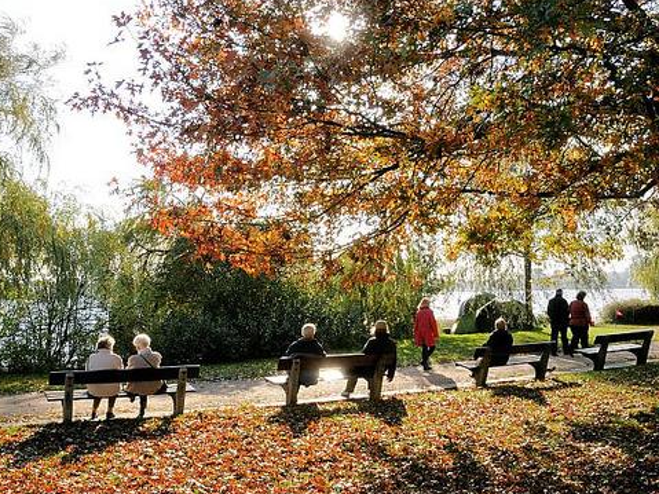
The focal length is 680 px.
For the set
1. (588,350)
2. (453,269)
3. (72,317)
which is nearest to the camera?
(588,350)

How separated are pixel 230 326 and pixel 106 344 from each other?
9.49 meters

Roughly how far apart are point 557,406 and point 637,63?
5274mm

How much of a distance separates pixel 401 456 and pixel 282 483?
1.62 metres

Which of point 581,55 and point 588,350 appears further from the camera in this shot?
point 588,350

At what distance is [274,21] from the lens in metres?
7.32

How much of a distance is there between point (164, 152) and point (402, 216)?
123 inches

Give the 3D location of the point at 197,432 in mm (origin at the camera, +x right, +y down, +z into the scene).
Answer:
(-1635, 2298, 8431)

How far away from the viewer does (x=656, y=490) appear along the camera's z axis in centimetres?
622

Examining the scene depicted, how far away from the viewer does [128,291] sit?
60.3ft

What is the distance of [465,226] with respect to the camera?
374 inches

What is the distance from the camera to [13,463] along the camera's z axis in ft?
22.8

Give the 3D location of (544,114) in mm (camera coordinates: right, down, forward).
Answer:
(2002, -1234, 6463)

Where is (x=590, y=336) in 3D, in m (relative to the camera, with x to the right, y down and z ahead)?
(8.79, 3.01, 23.40)

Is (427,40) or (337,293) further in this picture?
(337,293)

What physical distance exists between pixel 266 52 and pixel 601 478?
536 centimetres

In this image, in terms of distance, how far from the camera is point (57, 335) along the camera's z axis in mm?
17228

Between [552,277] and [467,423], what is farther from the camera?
[552,277]

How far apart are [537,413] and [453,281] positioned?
57.0ft

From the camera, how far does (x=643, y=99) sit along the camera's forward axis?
7.01 meters

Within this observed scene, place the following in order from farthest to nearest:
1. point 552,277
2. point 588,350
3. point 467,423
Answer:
point 552,277 → point 588,350 → point 467,423

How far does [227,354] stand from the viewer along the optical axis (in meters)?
18.9

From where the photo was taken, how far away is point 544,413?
961 centimetres
